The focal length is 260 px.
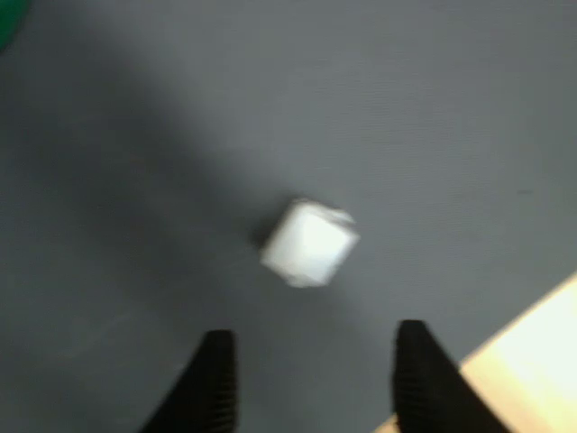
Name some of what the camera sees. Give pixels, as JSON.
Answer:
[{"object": "blurred terminal", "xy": [310, 242]}]

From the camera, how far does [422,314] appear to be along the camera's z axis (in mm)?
190
